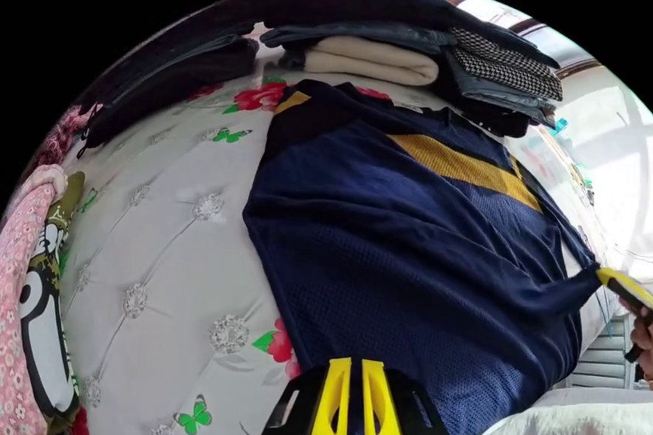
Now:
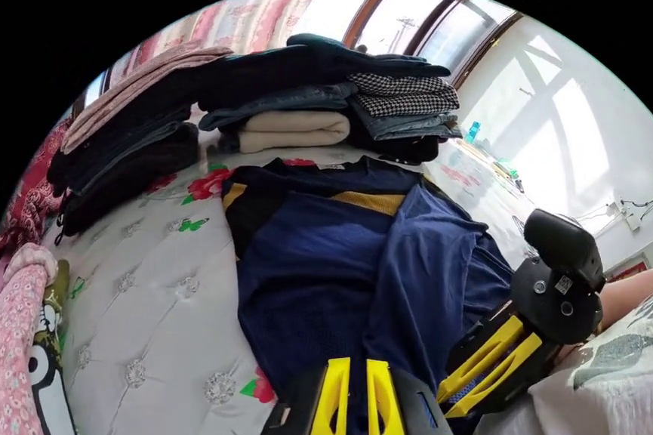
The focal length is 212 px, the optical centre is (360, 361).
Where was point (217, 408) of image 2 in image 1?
[221, 358]
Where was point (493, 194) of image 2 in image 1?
[563, 192]
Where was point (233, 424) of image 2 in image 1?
[238, 379]
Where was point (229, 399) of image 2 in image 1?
[238, 350]
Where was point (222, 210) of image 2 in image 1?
[269, 123]
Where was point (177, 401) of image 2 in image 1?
[177, 341]
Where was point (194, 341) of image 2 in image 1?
[206, 272]
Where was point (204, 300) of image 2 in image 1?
[227, 223]
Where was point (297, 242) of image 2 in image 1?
[353, 176]
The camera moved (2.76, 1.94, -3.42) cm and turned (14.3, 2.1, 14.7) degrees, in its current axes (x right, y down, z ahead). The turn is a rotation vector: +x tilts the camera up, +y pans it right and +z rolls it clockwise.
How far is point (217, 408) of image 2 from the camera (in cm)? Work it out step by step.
Match in image 1: (221, 358)
Lens distortion: too large to triangulate
Depth by eye ≈ 18.7 cm
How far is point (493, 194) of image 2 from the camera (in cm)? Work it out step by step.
Match in image 1: (563, 192)
Lens distortion: too large to triangulate
Depth by eye ≈ 67.4 cm
